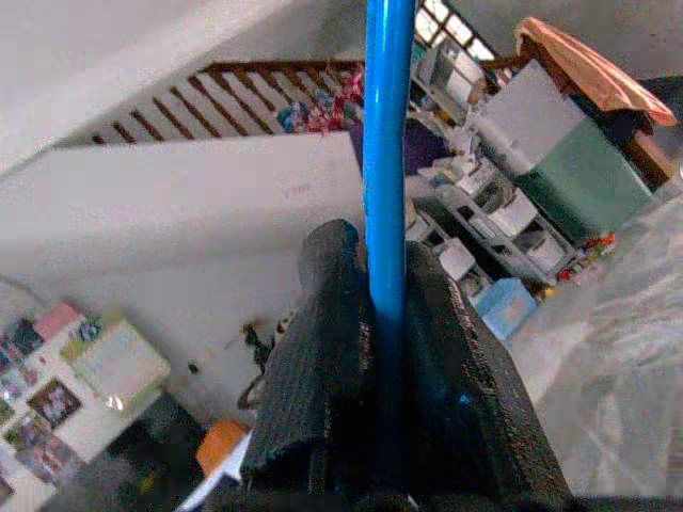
### What distance separates the surface at (379,40) from the camera in centimetres? Leave out the unit.
7

### Which one is deeper in the image, the surface at (433,351) or the surface at (631,492)?
surface at (631,492)

### How far into the scene is the surface at (414,369), counting from the camera in centimetres? Leave out the unit.
6

### please estimate depth for the surface at (444,282)
[centimetres] Leave out the unit.
7

### So how far away from us is the surface at (372,128) in this picture in centimetres? Leave out the unit.
7

### Find the distance between the surface at (531,416) and the camera. [centimetres] Leave out the unit.
7

